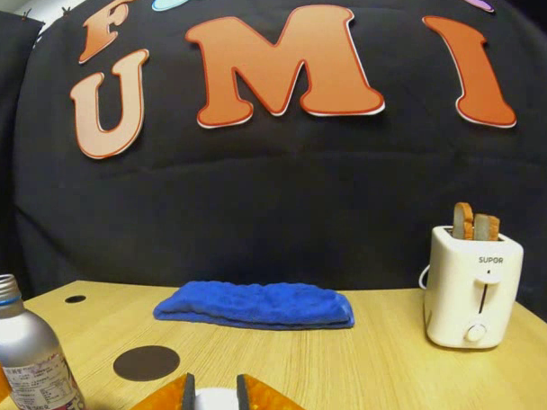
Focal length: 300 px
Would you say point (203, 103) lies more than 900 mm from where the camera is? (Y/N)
N.
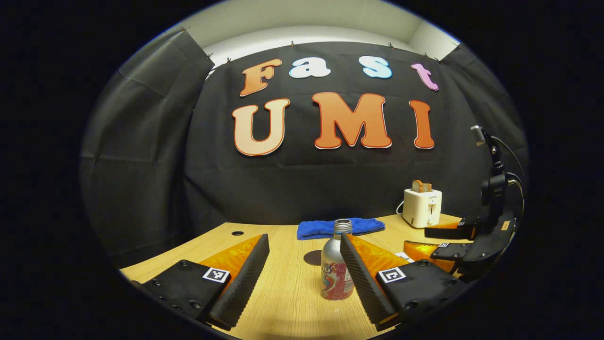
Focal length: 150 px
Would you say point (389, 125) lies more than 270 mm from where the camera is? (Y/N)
Y.
